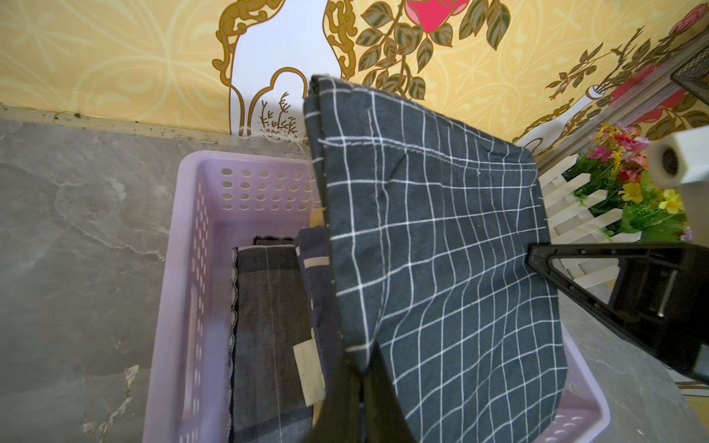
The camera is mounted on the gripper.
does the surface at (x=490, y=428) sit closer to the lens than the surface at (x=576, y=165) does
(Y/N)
Y
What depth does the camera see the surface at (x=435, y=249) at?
I'd estimate 13.5 centimetres.
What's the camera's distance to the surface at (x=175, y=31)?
That's 23.4 centimetres.
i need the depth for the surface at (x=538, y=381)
Around 19.1 centimetres.
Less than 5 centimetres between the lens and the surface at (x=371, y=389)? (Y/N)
N
